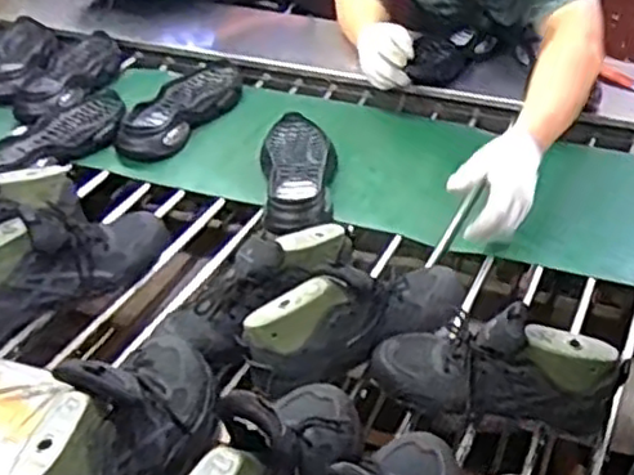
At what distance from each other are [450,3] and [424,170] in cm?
48.9

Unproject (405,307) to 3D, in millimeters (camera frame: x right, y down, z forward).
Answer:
(106, 82, 951)

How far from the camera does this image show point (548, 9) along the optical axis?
134.6cm

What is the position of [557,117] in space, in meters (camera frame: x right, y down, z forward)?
(0.368, -0.184, 1.210)

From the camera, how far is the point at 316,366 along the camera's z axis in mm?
928

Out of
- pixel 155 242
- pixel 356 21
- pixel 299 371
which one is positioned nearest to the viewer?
pixel 299 371

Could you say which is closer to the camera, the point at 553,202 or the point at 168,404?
the point at 168,404

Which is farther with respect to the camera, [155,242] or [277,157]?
[277,157]

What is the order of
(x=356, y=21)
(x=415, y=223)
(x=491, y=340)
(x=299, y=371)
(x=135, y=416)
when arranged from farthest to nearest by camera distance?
(x=356, y=21) → (x=415, y=223) → (x=299, y=371) → (x=491, y=340) → (x=135, y=416)

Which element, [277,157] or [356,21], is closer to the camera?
[277,157]

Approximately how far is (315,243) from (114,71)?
3.180 ft

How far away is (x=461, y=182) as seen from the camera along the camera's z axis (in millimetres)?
1104

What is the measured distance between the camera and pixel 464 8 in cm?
171.0

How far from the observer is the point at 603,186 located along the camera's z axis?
1.286m

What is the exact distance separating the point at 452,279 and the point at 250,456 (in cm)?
42.4

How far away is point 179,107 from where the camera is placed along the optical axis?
1605 mm

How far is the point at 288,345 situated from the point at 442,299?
0.202 metres

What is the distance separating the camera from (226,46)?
7.258ft

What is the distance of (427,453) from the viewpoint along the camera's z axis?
70.8cm

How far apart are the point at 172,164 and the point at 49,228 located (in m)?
0.445

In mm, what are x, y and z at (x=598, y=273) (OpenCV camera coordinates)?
(399, 50, 1102)

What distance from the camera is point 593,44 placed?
4.231 ft

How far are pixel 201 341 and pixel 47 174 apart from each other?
1.528 feet
